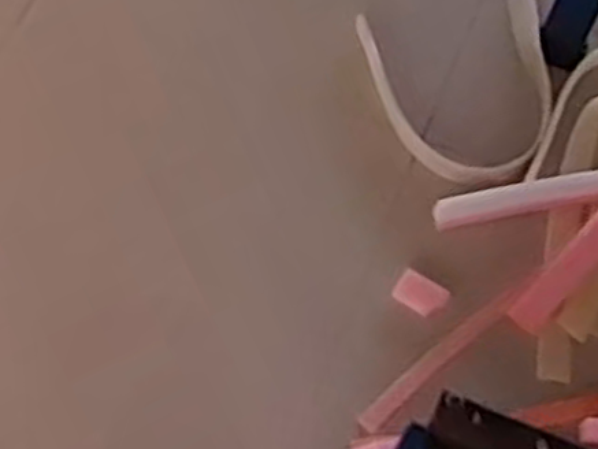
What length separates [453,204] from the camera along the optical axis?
165.5 centimetres

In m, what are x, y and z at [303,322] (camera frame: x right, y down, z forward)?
(0.006, 0.156, 1.586)

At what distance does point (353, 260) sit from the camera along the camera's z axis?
161.2cm

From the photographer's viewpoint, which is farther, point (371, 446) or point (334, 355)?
point (334, 355)

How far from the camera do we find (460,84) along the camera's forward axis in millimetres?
1905

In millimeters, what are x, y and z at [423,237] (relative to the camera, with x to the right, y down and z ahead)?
(207, 21, 1656)

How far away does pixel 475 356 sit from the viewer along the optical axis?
1.60m

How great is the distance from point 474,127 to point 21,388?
0.94m

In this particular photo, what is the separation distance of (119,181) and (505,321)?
0.66 m

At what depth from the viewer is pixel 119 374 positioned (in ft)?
5.20

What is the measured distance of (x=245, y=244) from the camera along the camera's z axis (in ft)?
5.21

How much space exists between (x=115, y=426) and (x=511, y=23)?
3.384 feet

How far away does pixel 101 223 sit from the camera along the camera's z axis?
156.7cm

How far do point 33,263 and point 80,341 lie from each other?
0.480 ft

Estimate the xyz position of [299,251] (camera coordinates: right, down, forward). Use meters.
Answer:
(-0.001, 0.043, 1.597)

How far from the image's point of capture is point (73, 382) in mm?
1571

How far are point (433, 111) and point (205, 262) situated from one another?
60.6 centimetres

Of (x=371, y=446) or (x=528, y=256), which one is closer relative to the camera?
(x=371, y=446)

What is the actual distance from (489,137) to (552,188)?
0.851 feet

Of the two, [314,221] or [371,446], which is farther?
[314,221]

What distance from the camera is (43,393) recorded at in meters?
1.57
